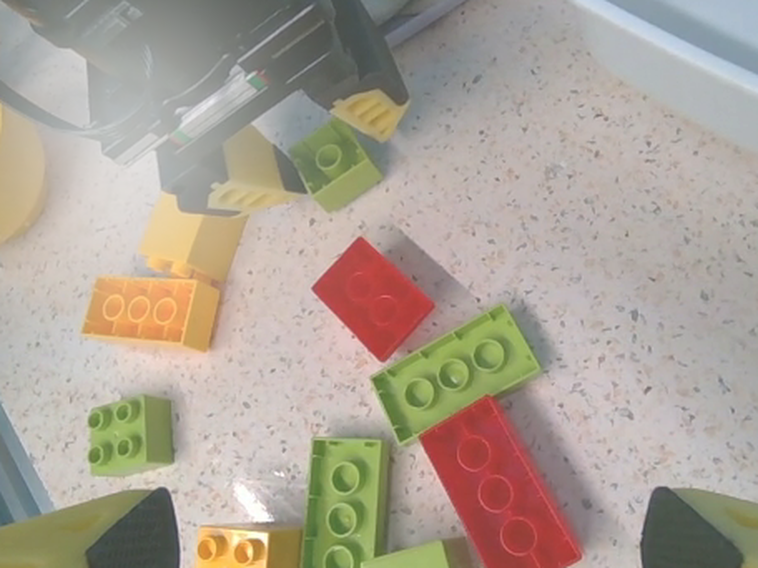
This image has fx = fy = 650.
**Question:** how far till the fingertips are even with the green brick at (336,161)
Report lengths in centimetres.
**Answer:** 22.4 centimeters

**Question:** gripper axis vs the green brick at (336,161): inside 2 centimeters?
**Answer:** No

